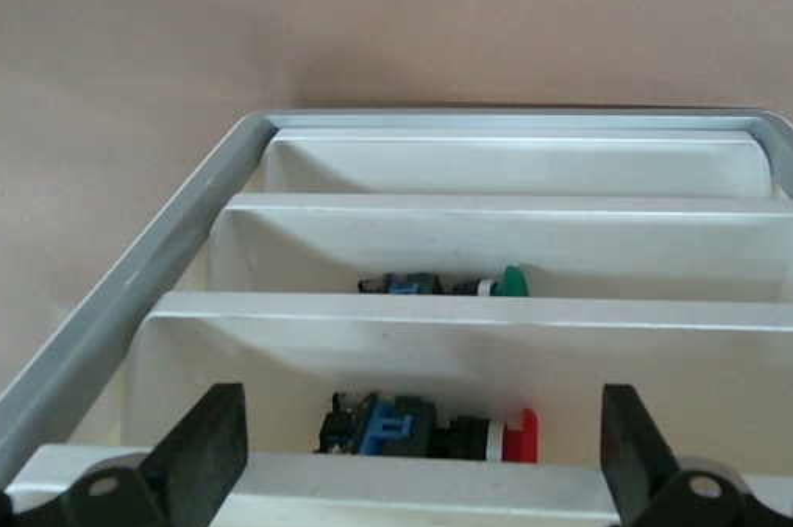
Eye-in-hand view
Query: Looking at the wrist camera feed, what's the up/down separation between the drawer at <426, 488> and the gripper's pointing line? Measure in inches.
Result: Down: 0.4 in.
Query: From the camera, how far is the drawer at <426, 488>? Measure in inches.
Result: Roughly 5.9 in.
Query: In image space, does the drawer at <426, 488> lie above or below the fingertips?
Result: Below.
